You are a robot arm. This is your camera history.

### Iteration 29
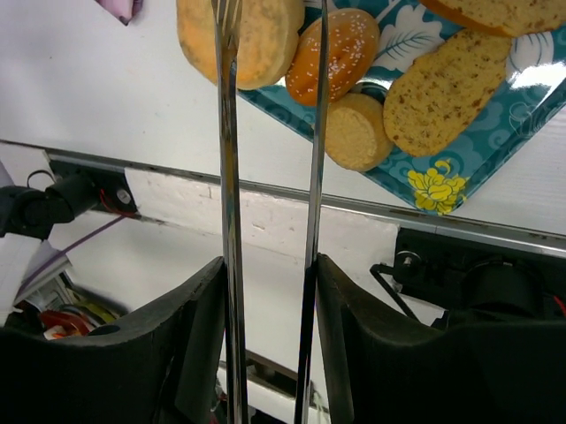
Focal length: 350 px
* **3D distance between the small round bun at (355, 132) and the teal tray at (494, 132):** 4 inches.
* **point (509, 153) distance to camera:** 10 inches.
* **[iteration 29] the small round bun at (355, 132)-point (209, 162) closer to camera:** The small round bun at (355, 132).

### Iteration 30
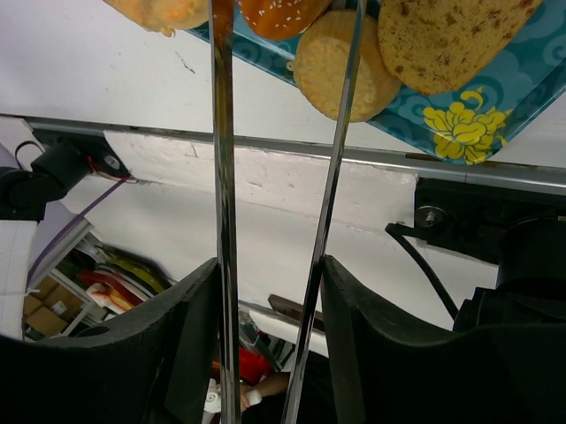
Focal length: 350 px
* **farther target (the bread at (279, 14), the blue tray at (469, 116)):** The blue tray.
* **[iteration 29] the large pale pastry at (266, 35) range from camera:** 10 inches.

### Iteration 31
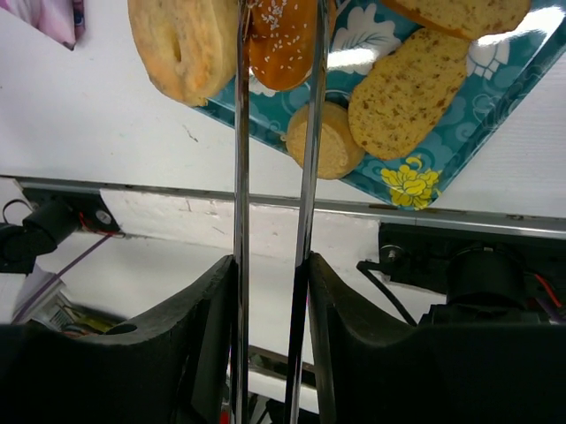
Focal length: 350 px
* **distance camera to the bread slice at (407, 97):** 9 inches.
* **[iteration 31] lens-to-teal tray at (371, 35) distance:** 10 inches.
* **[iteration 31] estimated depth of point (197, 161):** 16 inches.

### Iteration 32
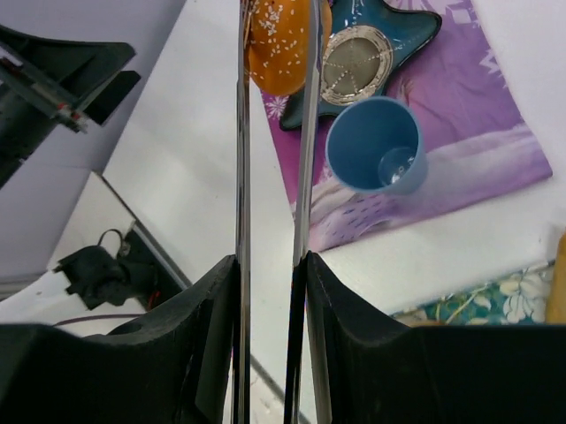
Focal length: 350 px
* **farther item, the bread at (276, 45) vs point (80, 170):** Point (80, 170).
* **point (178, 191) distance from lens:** 24 inches.
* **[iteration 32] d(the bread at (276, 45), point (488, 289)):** 13 inches.
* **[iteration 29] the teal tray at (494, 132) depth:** 10 inches.
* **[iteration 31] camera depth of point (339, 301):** 4 inches.
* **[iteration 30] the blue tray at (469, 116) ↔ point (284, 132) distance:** 6 inches.
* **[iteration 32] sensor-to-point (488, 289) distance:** 14 inches.
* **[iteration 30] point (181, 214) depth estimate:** 23 inches.
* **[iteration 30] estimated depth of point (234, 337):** 5 inches.
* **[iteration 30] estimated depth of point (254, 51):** 10 inches.
